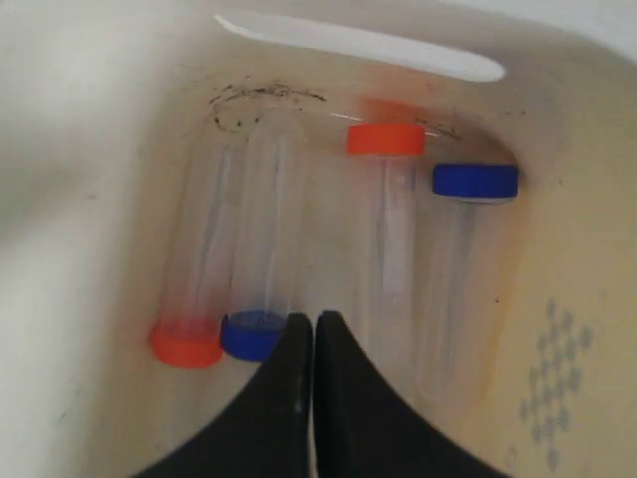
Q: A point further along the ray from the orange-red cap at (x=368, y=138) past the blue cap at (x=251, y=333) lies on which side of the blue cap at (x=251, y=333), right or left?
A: Left.
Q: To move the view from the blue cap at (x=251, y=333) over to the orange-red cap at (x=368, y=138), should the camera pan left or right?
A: Right.
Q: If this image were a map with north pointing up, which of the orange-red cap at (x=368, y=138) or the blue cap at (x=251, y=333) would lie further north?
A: The orange-red cap.
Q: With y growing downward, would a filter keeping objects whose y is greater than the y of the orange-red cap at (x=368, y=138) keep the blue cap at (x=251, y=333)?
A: Yes.
